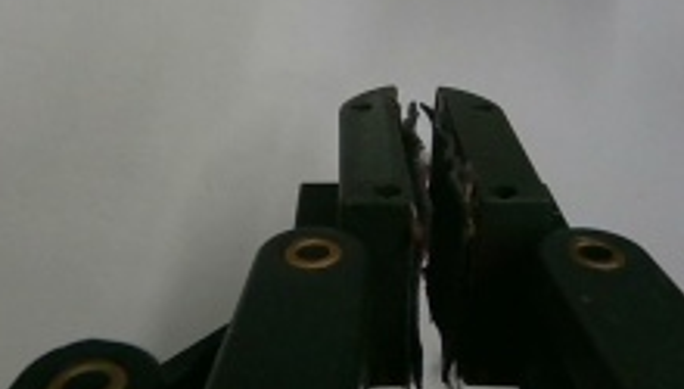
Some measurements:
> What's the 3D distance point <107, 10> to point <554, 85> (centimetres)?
11.4 cm
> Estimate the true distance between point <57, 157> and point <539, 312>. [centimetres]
10.8 cm
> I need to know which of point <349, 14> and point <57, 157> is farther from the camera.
That would be point <349, 14>.
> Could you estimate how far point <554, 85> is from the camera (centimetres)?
I'd say 17.5 cm.
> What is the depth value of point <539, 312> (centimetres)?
7.3 cm, roughly.
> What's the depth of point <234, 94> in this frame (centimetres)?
Depth: 15.6 cm.
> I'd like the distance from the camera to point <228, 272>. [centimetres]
Point <228, 272> sits about 14.0 cm away.
